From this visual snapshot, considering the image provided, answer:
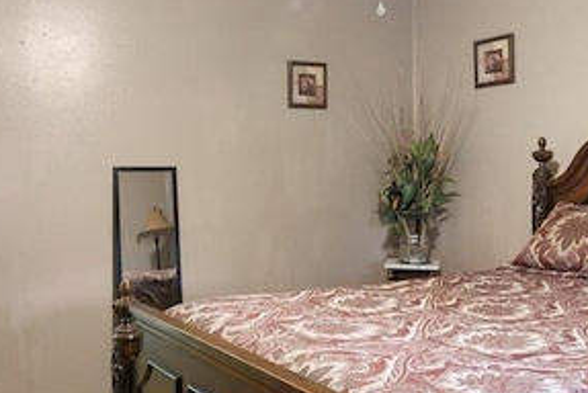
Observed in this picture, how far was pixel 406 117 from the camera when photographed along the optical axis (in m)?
4.55

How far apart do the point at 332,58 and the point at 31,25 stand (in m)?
1.76

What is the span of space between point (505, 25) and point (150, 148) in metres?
2.08

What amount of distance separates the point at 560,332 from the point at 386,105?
8.63 feet

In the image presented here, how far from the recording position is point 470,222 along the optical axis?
4.27 m

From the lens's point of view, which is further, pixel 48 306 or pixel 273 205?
pixel 273 205

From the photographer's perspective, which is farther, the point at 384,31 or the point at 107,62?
the point at 384,31

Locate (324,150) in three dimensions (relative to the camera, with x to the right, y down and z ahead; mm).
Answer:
(175, -278, 4216)

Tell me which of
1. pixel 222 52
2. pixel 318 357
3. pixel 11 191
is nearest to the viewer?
pixel 318 357

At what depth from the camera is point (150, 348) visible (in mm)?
2333

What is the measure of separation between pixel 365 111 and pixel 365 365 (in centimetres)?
289

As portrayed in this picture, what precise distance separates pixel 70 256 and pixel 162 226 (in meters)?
0.50

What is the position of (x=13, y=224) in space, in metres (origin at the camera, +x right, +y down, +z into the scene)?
(-1.32, 0.13, 3.25)

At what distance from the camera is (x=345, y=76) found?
427cm

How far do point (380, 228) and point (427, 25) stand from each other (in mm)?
1319

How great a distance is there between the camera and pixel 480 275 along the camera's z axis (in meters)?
3.12

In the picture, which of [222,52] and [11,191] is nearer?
[11,191]

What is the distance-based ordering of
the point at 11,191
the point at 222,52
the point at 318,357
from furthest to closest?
the point at 222,52
the point at 11,191
the point at 318,357

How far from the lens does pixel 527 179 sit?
3.93 m

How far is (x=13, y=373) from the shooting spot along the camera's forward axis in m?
3.27

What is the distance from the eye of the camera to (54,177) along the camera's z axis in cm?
335

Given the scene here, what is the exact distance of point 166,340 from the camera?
2190 mm

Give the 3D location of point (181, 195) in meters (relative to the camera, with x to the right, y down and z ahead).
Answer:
(-0.60, -0.01, 3.71)
